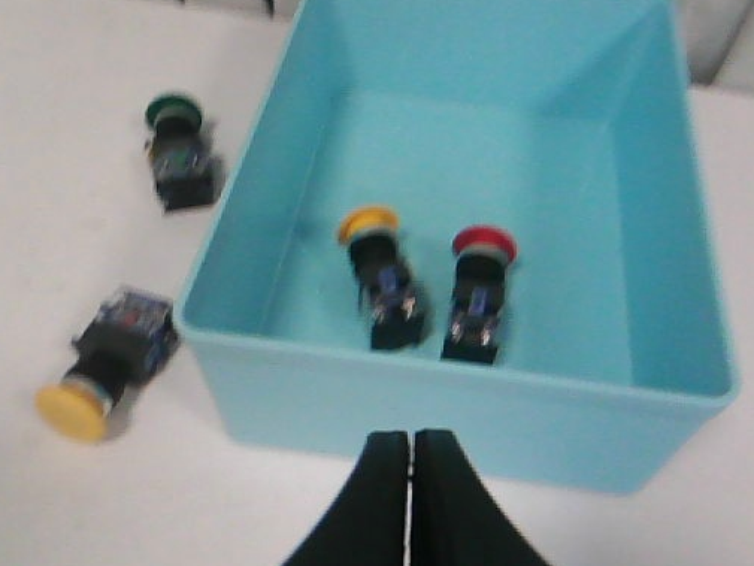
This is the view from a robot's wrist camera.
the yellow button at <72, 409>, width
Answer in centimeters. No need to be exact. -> Around 4 centimeters.
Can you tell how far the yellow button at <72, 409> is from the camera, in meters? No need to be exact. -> Around 0.36 meters.
